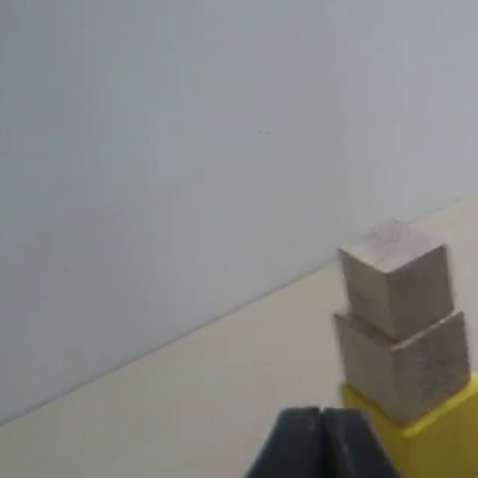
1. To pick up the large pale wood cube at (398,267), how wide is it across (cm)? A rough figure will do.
Somewhere near 5 cm.
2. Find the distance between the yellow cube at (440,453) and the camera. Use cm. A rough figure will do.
Roughly 39 cm from the viewpoint.
